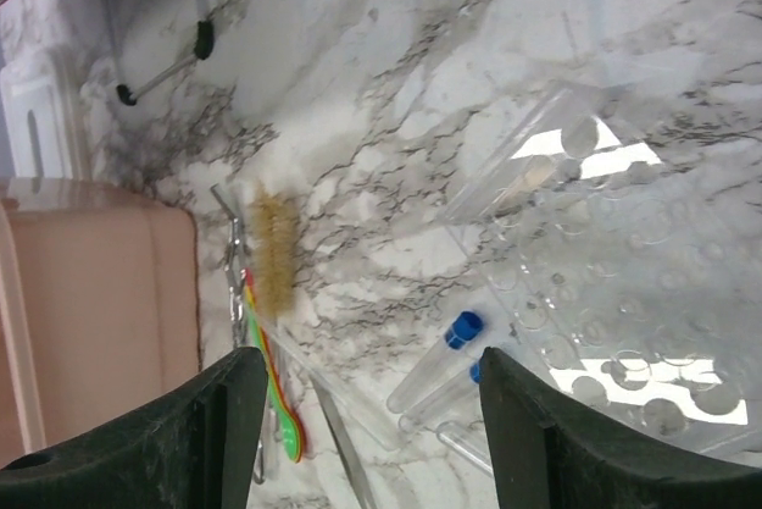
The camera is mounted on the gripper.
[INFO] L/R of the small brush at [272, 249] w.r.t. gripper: left
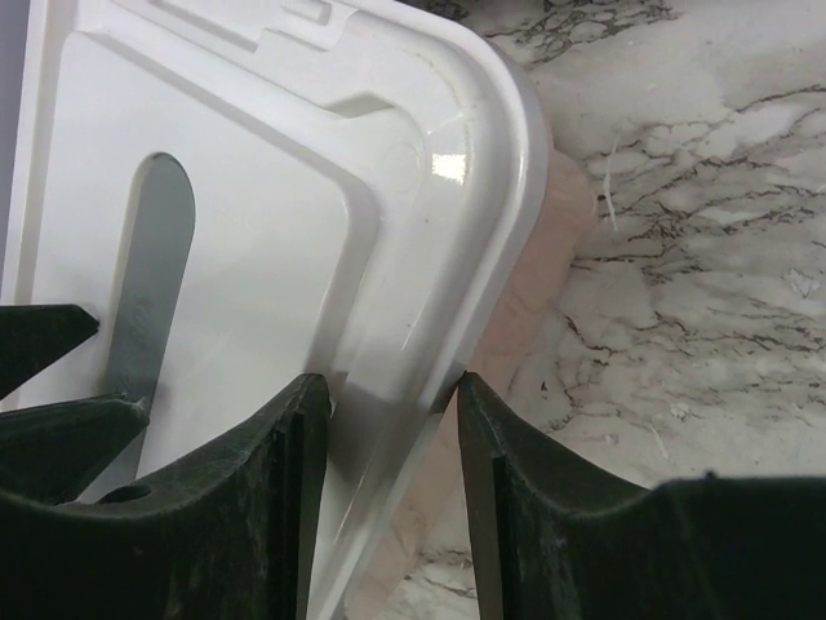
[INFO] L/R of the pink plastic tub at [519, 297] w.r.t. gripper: right
